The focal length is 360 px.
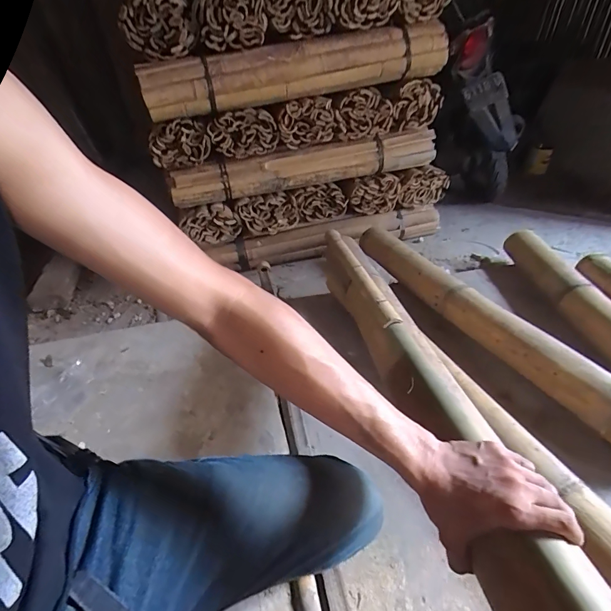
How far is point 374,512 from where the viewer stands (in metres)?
0.556

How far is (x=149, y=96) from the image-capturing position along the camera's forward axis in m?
1.166

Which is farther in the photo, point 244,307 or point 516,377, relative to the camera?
point 516,377

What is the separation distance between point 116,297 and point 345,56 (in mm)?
1195

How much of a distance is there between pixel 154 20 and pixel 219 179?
0.469m

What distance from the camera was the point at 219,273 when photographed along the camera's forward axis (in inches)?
13.58

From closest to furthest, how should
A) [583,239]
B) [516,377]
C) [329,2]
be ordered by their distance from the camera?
[516,377], [329,2], [583,239]

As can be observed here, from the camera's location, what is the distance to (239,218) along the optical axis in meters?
1.348

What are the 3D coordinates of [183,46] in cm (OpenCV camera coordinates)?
(-37.1, -78.9, 111.0)

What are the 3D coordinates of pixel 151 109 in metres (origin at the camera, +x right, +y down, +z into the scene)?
(-0.497, -0.635, 1.178)

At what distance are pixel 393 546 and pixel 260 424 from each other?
1.117 ft

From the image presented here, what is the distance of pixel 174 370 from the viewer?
0.970 m

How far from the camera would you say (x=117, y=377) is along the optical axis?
3.104 feet

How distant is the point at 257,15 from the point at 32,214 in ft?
3.979

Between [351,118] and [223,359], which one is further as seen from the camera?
[351,118]

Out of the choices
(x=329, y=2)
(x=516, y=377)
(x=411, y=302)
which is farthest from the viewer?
(x=329, y=2)

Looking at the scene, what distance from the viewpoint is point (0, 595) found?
0.891 ft

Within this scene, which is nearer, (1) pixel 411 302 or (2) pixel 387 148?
(1) pixel 411 302

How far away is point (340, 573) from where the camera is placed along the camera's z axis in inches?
22.85

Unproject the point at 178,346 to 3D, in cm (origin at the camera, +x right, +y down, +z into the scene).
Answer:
(-36.3, 11.7, 103.8)

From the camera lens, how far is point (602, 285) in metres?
1.044

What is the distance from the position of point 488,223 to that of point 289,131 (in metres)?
0.916

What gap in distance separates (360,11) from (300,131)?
424mm
